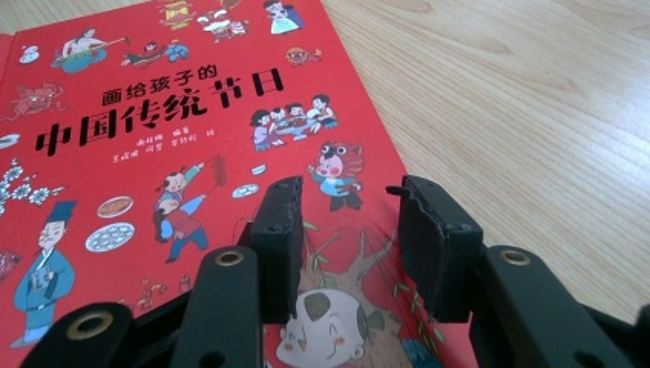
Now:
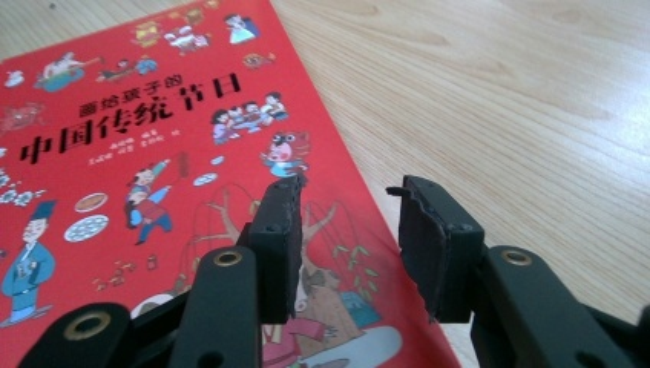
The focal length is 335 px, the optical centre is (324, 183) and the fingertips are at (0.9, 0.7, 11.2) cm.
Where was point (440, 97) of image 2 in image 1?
[503, 113]
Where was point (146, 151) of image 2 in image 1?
[177, 151]
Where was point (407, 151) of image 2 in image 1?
[467, 173]
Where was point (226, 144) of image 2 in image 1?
[268, 152]
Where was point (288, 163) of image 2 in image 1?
[340, 180]
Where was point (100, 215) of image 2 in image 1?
[125, 223]
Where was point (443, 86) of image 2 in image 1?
[506, 101]
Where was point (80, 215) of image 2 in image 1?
[103, 221]
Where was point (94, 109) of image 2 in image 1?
[118, 97]
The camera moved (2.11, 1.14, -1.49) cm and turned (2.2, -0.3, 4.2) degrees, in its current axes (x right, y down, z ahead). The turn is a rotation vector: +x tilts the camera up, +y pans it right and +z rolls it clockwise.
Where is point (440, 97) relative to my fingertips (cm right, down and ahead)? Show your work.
In image 1: (503, 113)
Lens distortion: small
Corrected for the turn = (503, 113) rotated by (-2.2, 0.3, -4.2) degrees = (499, 113)
Parallax in x = 499 - 440 = 59 px
Pixels from centre = 499 - 324 = 175 px
Depth = (focal length × move right - pixels from centre × move ahead) / parallax = (335 × 2.11 - 175 × (-1.49)) / 59 = (706.85 - (-260.75)) / 59 = 967.6 / 59 = 16.4 cm
Right of the camera = (x - centre x) × depth / focal length = (440 - 324) × 16.4 / 335 = 5.7 cm
Down from the camera = (y - centre y) × depth / focal length = (97 - 183) × 16.4 / 335 = -4.2 cm
Offset = (right, down, depth) - fingertips = (5.7, -4.2, 16.4) - (0.9, 0.7, 11.2) = (4.8, -4.9, 5.2) cm
If I closed now, would that point be between the fingertips? no
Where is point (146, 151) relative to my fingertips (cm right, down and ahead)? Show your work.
In image 1: (177, 151)
Lens distortion: small
Corrected for the turn = (177, 151) rotated by (-2.2, 0.3, -4.2) degrees = (178, 175)
Parallax in x = 178 - 146 = 32 px
Pixels from centre = 178 - 324 = -146 px
Depth = (focal length × move right - pixels from centre × move ahead) / parallax = (335 × 2.11 - (-146) × (-1.49)) / 32 = (706.85 - 217.54) / 32 = 489.31 / 32 = 15.3 cm
Right of the camera = (x - centre x) × depth / focal length = (146 - 324) × 15.3 / 335 = -8.1 cm
Down from the camera = (y - centre y) × depth / focal length = (151 - 183) × 15.3 / 335 = -1.5 cm
Offset = (right, down, depth) - fingertips = (-8.1, -1.5, 15.3) - (0.9, 0.7, 11.2) = (-9.0, -2.2, 4.1) cm
If I closed now, would that point be between the fingertips? no
